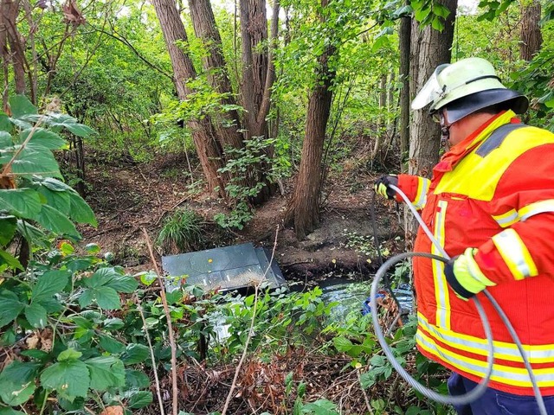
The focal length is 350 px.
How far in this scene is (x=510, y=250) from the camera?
1143 millimetres

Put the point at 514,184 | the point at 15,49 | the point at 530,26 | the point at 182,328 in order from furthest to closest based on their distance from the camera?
the point at 530,26 > the point at 182,328 > the point at 15,49 > the point at 514,184

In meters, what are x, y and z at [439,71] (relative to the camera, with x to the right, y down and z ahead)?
(0.79, -0.66, 1.70)

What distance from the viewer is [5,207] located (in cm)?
89

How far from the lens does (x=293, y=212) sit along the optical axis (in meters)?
7.64

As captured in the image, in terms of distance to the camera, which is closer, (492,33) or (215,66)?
(215,66)

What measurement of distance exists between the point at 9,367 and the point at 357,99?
749 cm

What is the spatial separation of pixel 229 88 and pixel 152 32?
5481 mm

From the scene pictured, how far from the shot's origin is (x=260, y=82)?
7914mm

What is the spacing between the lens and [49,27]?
5.75 metres

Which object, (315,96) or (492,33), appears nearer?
(315,96)

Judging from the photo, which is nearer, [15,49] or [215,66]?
[15,49]

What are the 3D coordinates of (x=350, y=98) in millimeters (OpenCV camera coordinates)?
(1538, -2303, 7402)

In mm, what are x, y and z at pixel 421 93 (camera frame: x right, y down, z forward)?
(705, -553, 1711)

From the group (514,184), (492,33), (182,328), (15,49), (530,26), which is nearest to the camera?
(514,184)

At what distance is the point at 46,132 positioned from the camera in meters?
1.02

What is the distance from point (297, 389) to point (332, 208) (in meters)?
6.31

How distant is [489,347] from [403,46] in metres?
3.43

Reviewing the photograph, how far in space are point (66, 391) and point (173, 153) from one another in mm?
10199

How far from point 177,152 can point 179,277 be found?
8688mm

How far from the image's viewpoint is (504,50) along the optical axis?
7422mm

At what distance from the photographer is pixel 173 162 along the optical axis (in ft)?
33.9

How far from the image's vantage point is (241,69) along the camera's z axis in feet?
25.2
